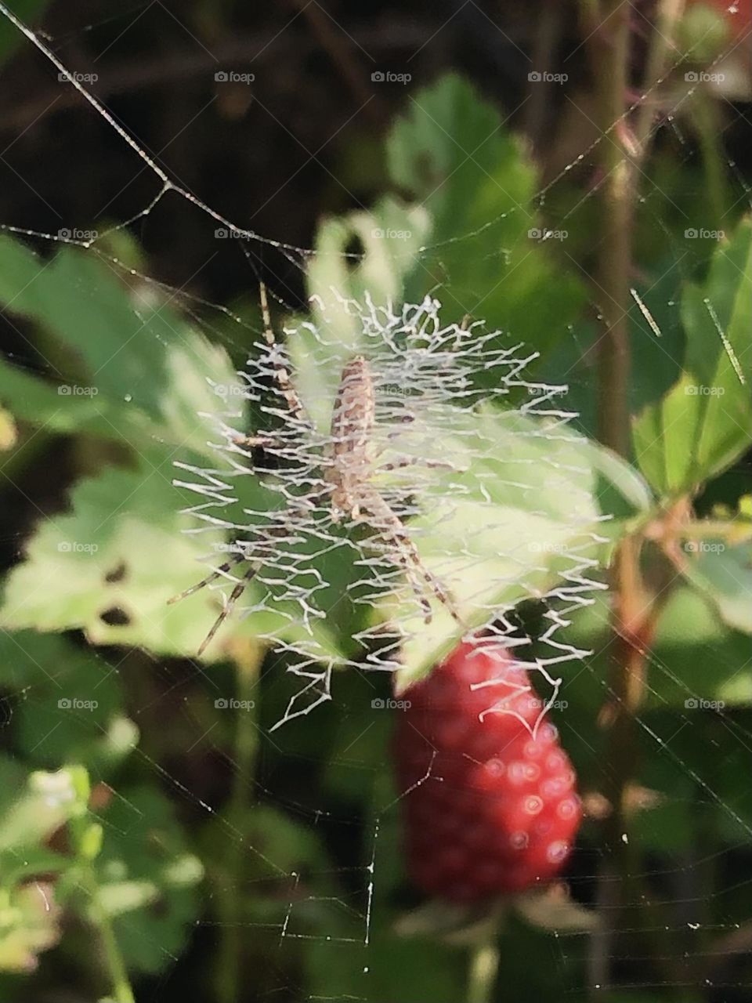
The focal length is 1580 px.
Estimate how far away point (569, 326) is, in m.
0.121
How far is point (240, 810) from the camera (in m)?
0.125
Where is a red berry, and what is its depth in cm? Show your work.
Pixel: (483, 778)
Opposite edges: (468, 644), (495, 895)
Span in pixels = √((495 − 468)² + (895 − 644)²) = 252 px
True span ≈ 1.9 cm
Distance from the camera = focal length × true span / span in pixels = 1580 × 1.9 / 252 = 11.9 cm
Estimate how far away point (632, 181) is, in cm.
12.2
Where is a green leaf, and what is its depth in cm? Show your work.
Pixel: (482, 217)
Opposite edges: (423, 90), (544, 351)
Span in pixels = √((544 − 423)² + (351 − 90)²) = 288 px
True span ≈ 2.2 cm
Distance from the camera = focal length × true span / span in pixels = 1580 × 2.2 / 288 = 12.1 cm
